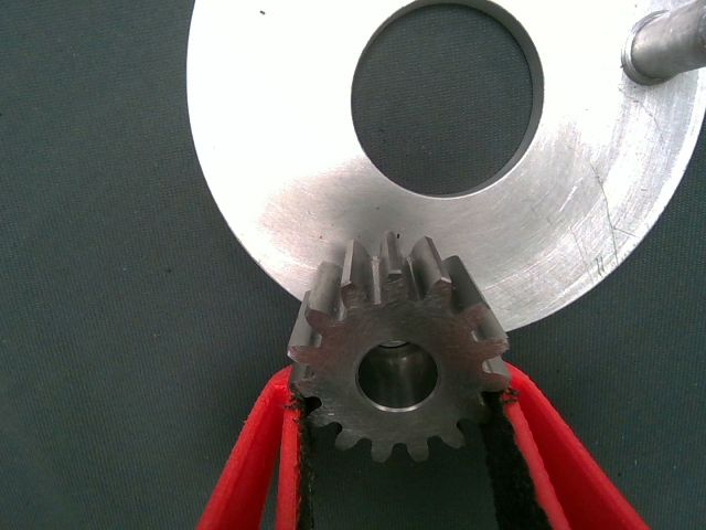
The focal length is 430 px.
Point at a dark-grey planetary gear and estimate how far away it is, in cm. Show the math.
Position in the image: (388, 378)
Edge pixels: (318, 397), (482, 297)
Span in the image = sqrt((482 - 318)^2 + (397 - 297)^2) = 192 px
Physical span: about 3.5 cm
Distance = focal length * physical span / span in the image = 430 * 3.5 / 192 = 7.8 cm
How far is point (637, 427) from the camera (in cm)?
14.4
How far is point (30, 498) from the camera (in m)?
0.15
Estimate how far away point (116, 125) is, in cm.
11.8
